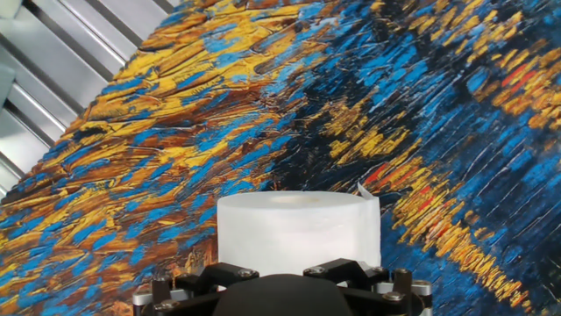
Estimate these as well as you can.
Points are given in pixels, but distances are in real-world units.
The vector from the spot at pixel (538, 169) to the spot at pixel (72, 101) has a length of 41.6cm.
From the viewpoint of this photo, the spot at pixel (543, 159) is 35.0cm away.
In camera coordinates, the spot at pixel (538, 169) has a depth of 35.0cm.
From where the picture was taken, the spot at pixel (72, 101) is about 35.1cm away.
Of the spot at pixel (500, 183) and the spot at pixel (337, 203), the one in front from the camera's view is the spot at pixel (337, 203).
